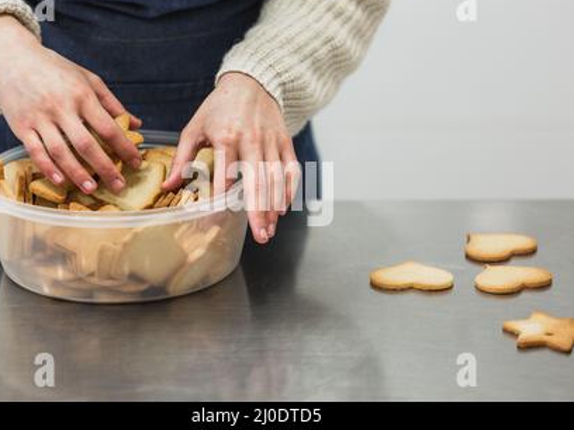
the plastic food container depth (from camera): 1.32 m.
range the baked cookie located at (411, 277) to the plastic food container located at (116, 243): 0.27 m.
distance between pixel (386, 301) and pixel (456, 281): 0.08 m.
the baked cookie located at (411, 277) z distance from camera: 1.41 m.
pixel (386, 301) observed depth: 1.39 m.
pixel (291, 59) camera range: 1.53 m.
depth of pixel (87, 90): 1.38 m.
